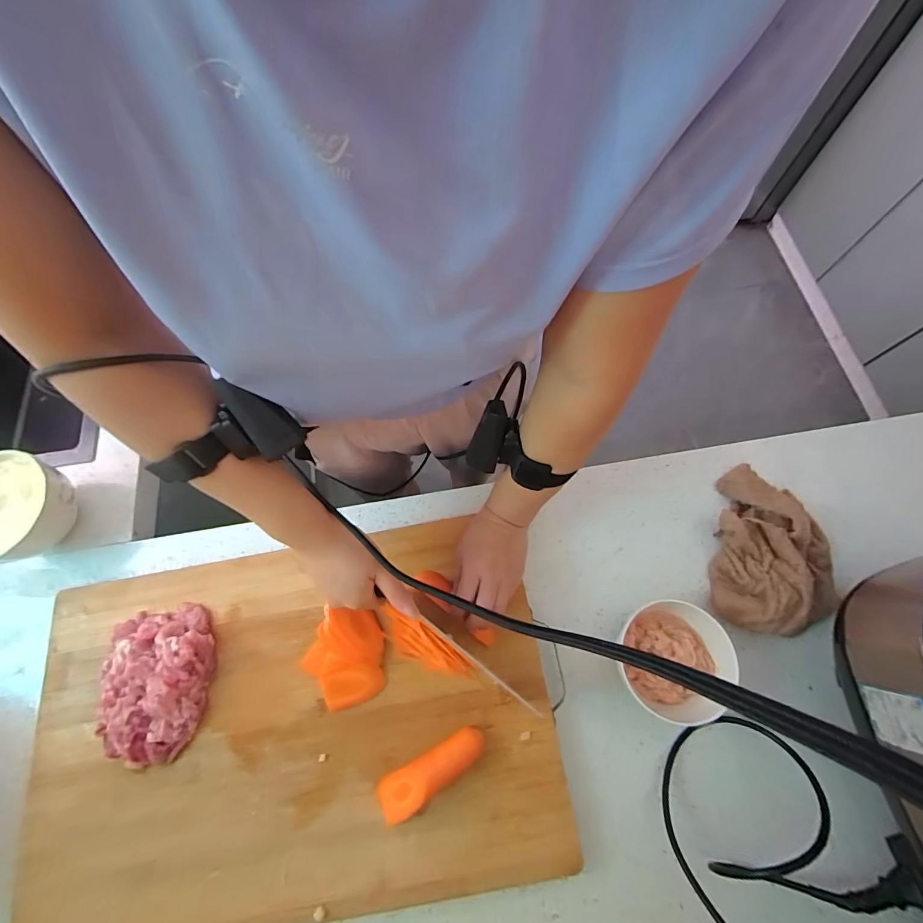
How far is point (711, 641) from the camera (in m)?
0.420
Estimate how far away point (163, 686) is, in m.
0.437
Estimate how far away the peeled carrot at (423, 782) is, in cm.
41.4
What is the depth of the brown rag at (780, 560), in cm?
49.4
